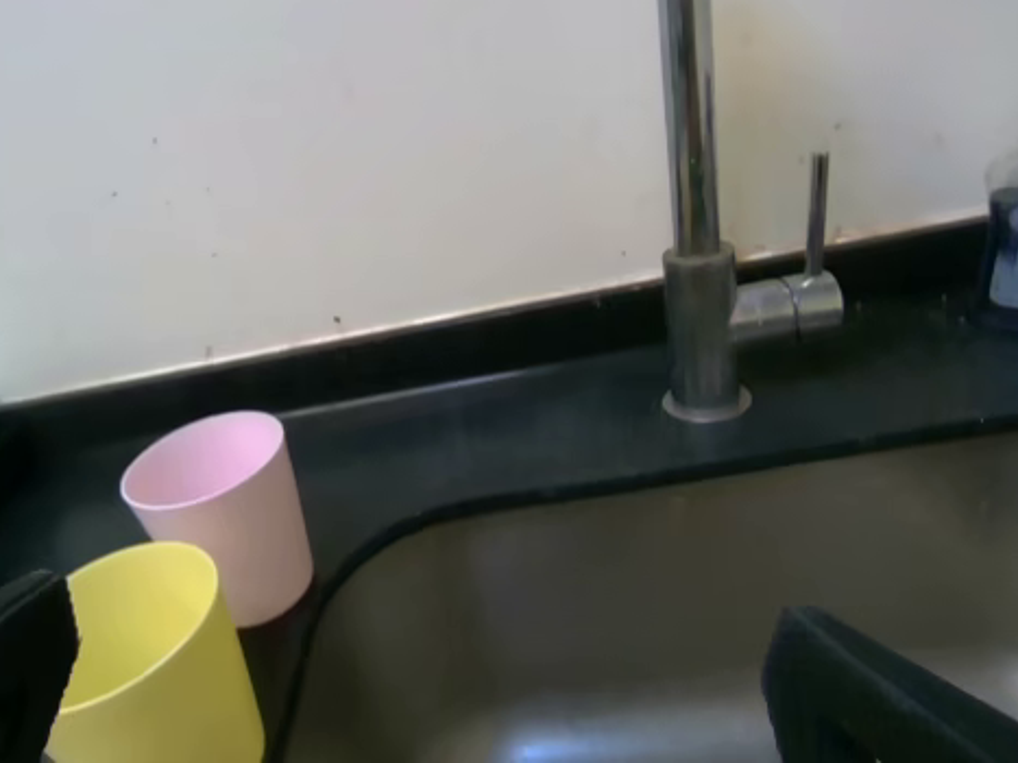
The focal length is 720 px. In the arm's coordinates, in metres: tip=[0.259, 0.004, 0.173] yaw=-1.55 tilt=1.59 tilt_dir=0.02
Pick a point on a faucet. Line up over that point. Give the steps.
Faucet: pixel (696, 197)
Spot straight below the gripper: below the picture
Error right in the picture ≈ 0.126 m
Error up in the picture ≈ 0.288 m
Picture right, in the arm's axes = (cos(yaw), sin(yaw)) = (cos(-1.55), sin(-1.55)) = (0.021, -1.000)
Picture up, in the arm's axes = (-sin(yaw), cos(yaw)) = (1.000, 0.021)
Move = error right × picture right + error up × picture up = 0.126 × (0.021, -1.000) + 0.288 × (1.000, 0.021) = (0.291, -0.120) m
Goal = tip + move = (0.259, 0.004) + (0.291, -0.120) = (0.550, -0.116) m
Length of the move = √(0.291² + (-0.120)²) = 0.315 m
Already lined up (within 0.02 m)? 0.315 ≥ 0.02, so no
